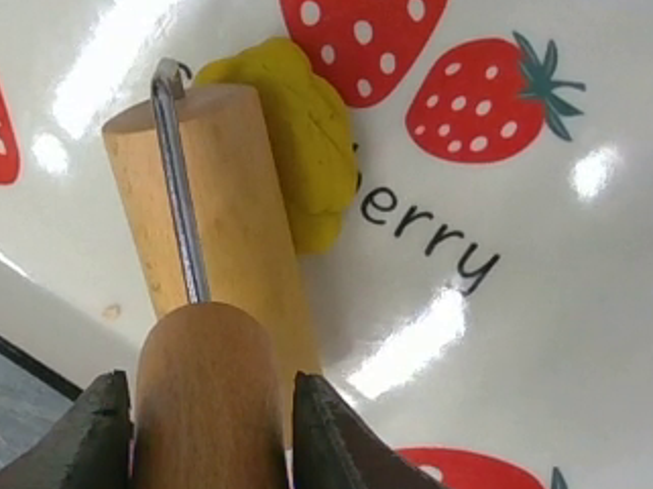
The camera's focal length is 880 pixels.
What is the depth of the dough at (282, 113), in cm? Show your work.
True span ~ 5.1 cm
Edge pixels: (244, 50), (343, 214)
Span in the image = sqrt((343 - 244)**2 + (214 - 50)**2) = 192 px
Depth = focal length * true span / span in the image = 880 * 5.1 / 192 = 23.4 cm
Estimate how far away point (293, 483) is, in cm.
12.2
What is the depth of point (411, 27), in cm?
22.9
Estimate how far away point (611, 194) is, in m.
0.229
